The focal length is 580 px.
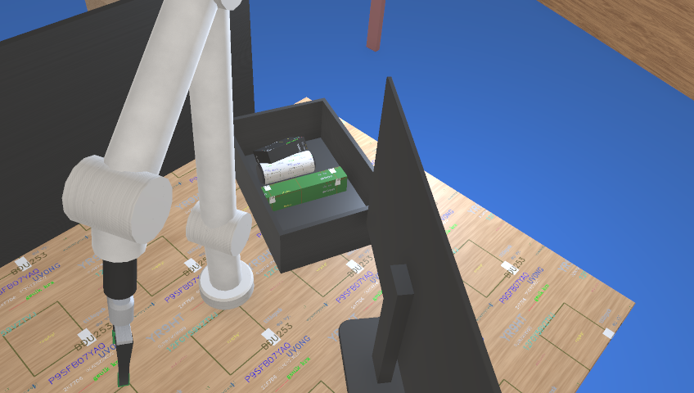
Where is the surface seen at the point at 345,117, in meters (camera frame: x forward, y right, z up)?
(2.895, -0.006, 0.392)

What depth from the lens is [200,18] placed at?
2.315ft

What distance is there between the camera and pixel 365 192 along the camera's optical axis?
1.33 m

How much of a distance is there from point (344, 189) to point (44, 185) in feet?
2.42

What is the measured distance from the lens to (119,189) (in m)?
0.63

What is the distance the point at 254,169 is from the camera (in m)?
1.41

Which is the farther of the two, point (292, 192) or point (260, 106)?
point (260, 106)

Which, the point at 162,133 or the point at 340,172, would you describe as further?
the point at 340,172

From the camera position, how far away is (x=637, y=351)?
2067 mm

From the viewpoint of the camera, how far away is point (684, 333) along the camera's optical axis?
2135 mm

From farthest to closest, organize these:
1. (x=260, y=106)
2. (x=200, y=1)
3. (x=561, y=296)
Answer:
(x=260, y=106)
(x=561, y=296)
(x=200, y=1)

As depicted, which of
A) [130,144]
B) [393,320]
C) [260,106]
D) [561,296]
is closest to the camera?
[130,144]

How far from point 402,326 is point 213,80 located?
1.523ft

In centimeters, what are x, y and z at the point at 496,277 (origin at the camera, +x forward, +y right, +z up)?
(123.7, 31.7, -17.1)

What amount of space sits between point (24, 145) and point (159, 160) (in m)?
0.84

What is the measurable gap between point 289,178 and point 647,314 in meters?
1.57

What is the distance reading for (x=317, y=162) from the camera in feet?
4.74

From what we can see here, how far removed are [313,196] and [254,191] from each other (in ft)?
0.54

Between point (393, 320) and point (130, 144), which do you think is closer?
point (130, 144)

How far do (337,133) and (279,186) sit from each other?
0.657ft

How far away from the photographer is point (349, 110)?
9.631ft

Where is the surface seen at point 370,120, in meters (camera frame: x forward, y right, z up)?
(2.891, 0.116, 0.375)

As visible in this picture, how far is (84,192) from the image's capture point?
0.64 meters
